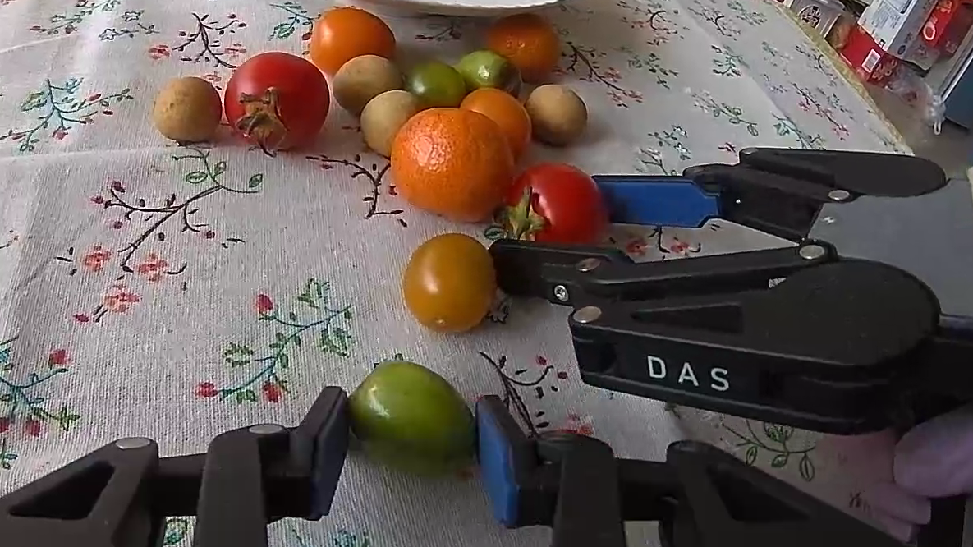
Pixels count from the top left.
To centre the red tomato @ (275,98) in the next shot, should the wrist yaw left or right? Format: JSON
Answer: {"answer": "left"}
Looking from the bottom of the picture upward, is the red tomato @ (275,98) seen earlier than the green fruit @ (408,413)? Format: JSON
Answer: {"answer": "no"}
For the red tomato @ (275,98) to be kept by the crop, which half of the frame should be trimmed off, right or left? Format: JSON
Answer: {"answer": "right"}
